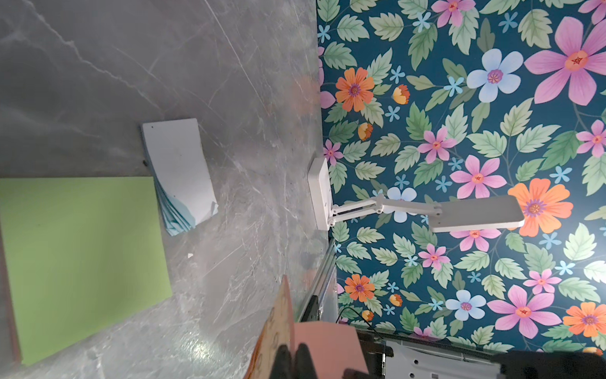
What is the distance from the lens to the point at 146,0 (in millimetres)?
175

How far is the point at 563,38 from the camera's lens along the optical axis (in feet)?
1.60

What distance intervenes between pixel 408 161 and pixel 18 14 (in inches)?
25.05

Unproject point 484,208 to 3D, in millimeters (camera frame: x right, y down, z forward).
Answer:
(328, 34, 477)

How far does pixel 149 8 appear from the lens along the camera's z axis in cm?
17.7

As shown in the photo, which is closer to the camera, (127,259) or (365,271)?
(127,259)

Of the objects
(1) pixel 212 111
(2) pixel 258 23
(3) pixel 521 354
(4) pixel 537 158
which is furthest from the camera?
(4) pixel 537 158

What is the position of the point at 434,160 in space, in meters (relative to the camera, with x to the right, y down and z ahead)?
(0.301, -0.060, 0.613)

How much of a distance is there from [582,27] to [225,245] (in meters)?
0.67

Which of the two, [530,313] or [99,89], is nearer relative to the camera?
[99,89]

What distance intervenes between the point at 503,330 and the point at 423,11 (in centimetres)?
73.9

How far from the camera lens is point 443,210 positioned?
50.7cm

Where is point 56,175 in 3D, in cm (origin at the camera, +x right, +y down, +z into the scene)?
(-11.9, -0.6, 12.4)

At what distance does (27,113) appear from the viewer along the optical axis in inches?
4.54

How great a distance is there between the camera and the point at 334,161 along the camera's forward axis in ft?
2.26

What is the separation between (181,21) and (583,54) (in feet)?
2.15

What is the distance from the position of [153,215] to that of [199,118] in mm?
87

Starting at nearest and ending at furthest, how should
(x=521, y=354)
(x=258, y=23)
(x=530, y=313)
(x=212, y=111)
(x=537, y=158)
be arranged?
(x=521, y=354) < (x=212, y=111) < (x=258, y=23) < (x=537, y=158) < (x=530, y=313)

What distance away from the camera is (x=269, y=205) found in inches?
13.61

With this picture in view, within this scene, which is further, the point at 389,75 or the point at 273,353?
the point at 389,75

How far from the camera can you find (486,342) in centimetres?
69.1

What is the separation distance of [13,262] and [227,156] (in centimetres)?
16.9

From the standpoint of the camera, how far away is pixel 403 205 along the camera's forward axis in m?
0.51
